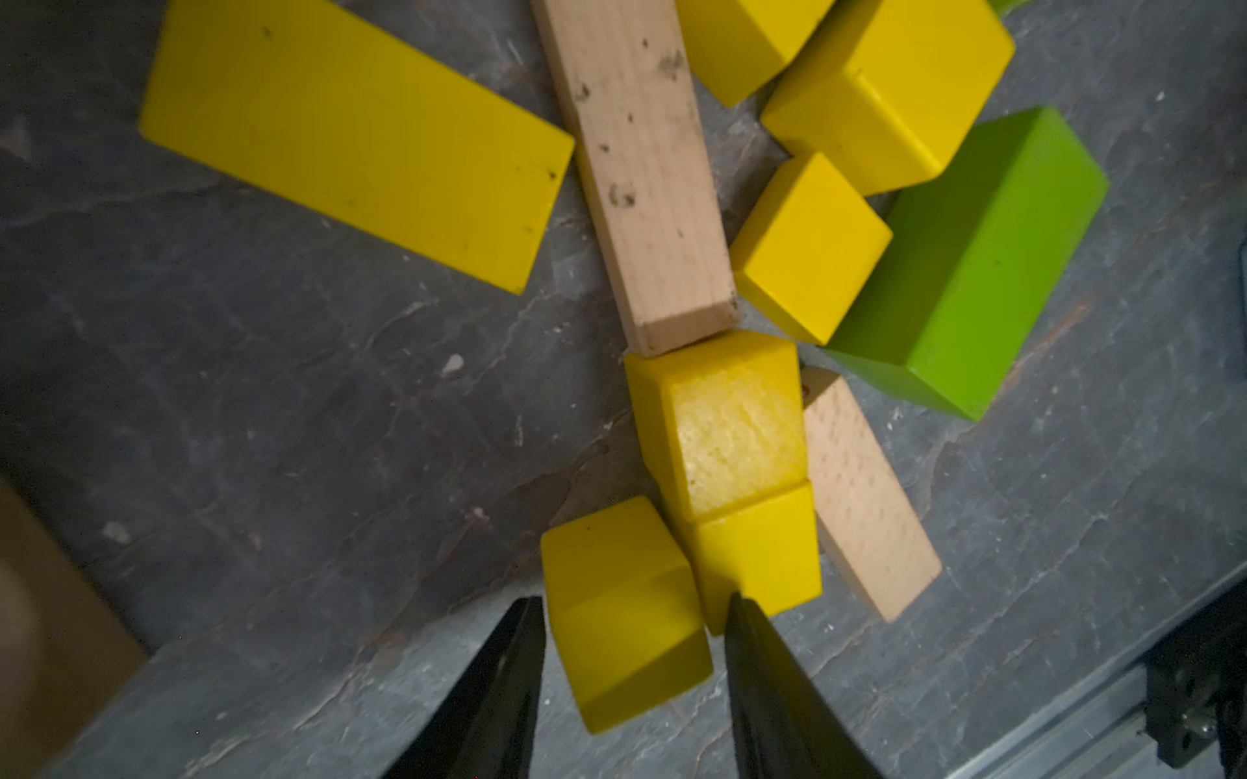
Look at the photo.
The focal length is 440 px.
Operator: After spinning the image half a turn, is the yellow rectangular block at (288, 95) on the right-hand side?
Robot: Yes
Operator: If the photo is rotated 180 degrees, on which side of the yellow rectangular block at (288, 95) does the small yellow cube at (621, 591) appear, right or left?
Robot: Left
